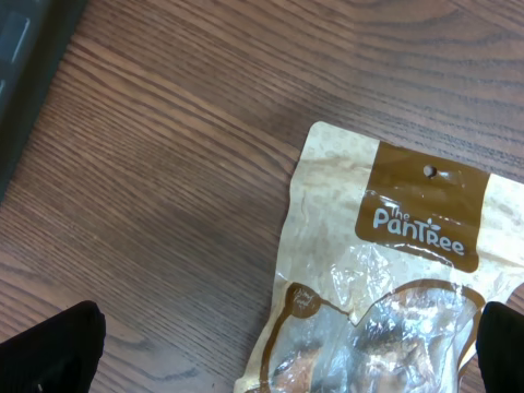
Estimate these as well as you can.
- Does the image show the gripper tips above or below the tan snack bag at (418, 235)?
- below
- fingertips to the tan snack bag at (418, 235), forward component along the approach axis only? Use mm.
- about 98 millimetres
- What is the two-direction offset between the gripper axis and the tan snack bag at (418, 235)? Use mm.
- right by 75 millimetres, down by 34 millimetres
